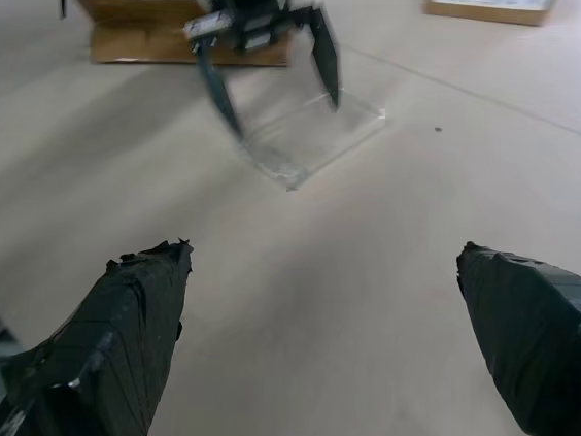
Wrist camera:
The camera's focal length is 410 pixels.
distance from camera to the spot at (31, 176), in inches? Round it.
The camera is 11 inches from the spot at (31, 176).

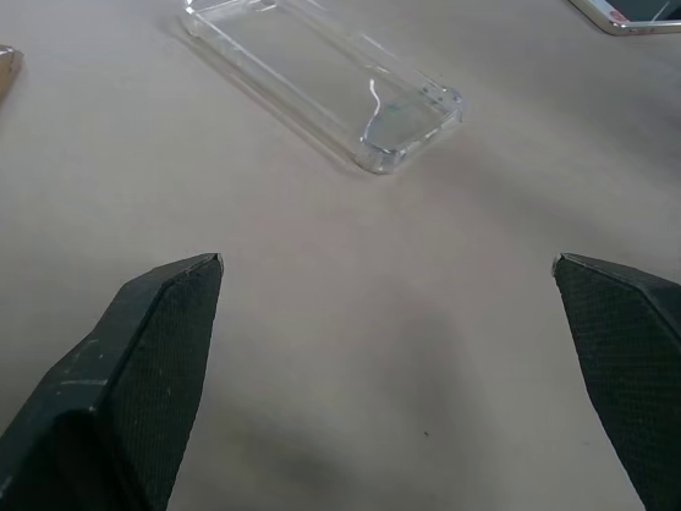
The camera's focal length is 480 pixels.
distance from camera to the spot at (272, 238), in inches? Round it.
The camera is 6 inches from the spot at (272, 238).

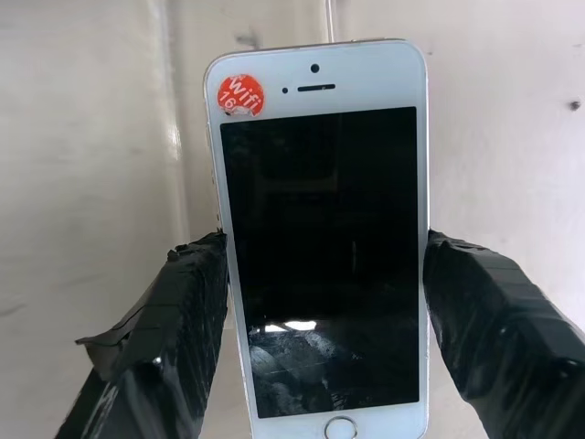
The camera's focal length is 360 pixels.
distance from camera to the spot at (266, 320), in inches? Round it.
The camera is 4 inches from the spot at (266, 320).

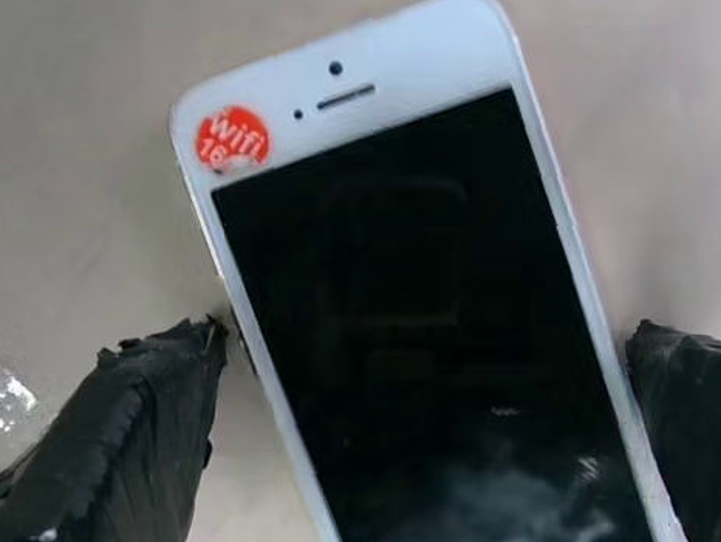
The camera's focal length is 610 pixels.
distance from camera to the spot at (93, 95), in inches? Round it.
The camera is 4 inches from the spot at (93, 95).

